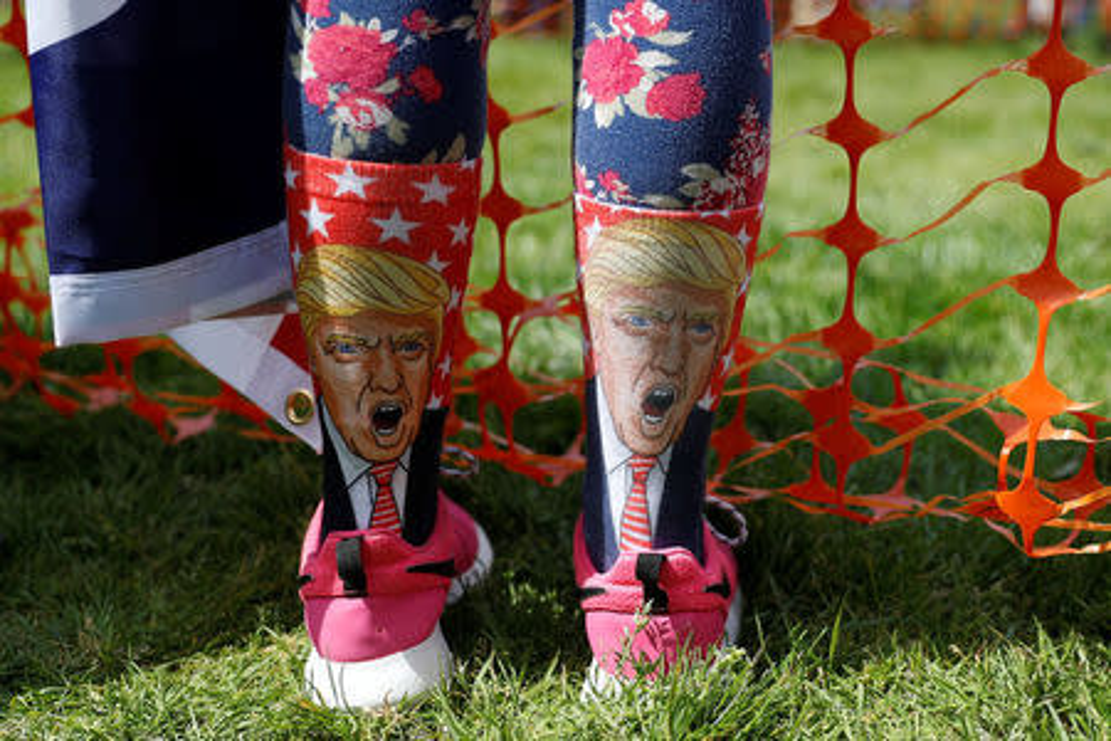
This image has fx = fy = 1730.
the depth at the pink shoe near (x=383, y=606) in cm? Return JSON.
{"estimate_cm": 95.3}
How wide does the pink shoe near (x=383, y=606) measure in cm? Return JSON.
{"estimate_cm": 10.1}
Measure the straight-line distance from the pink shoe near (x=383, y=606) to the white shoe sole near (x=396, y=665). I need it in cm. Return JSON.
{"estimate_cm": 3.3}
